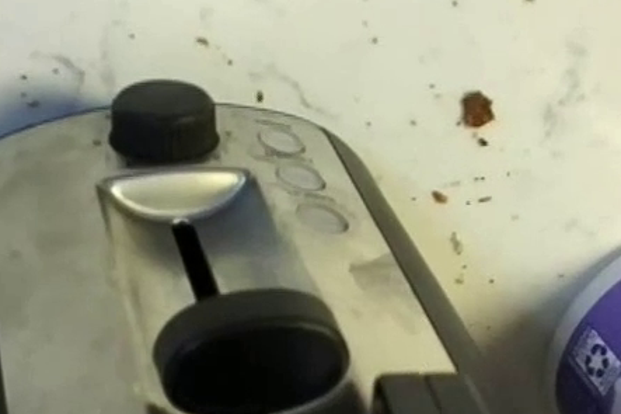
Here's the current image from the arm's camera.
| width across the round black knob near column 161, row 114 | 27 millimeters |
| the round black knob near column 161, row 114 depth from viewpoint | 260 millimeters |
